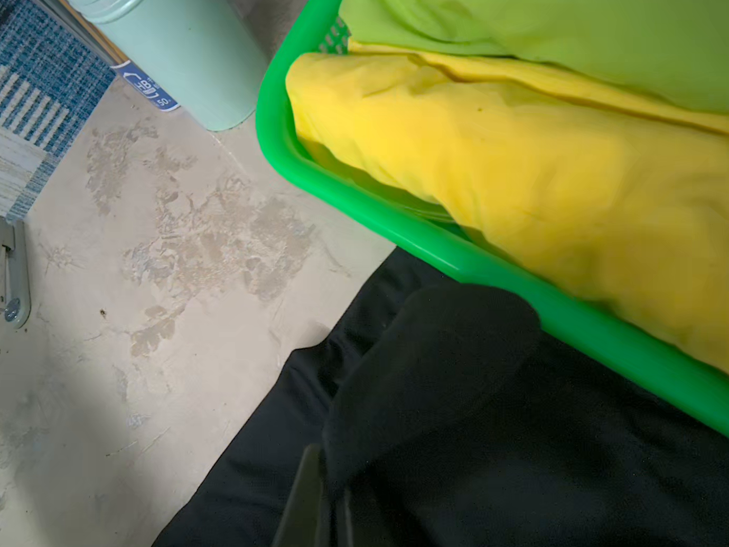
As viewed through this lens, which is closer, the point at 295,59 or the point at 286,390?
the point at 295,59

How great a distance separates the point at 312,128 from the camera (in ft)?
0.73

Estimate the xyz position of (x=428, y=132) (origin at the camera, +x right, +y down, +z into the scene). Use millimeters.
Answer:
(30, -63, 173)

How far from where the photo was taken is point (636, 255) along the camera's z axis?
0.14 meters

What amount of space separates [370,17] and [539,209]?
0.14m

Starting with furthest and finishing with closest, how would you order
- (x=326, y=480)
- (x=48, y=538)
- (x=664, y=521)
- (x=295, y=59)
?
(x=48, y=538), (x=295, y=59), (x=664, y=521), (x=326, y=480)

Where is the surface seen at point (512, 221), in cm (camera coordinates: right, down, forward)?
(6.5, -2.2, 16.7)

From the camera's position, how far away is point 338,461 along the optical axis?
8.3 cm

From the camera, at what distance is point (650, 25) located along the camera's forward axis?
0.478 ft

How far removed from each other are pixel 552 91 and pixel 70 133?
659 mm

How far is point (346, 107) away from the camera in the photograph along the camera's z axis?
0.20 meters

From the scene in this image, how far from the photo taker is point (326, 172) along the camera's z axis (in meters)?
0.21

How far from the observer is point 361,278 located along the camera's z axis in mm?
292

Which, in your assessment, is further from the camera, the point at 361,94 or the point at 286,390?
the point at 286,390

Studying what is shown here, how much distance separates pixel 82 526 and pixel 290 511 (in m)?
0.39

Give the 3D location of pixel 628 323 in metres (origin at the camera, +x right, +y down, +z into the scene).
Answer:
(0.103, 0.018, 0.152)

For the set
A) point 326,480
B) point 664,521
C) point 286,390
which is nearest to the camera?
point 326,480

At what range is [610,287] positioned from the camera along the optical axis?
150mm

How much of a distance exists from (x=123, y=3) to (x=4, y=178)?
0.41 metres

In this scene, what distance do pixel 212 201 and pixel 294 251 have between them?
12.0 centimetres

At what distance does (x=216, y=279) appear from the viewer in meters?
0.33

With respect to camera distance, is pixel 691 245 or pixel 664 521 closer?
pixel 691 245

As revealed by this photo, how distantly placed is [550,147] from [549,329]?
0.233 feet
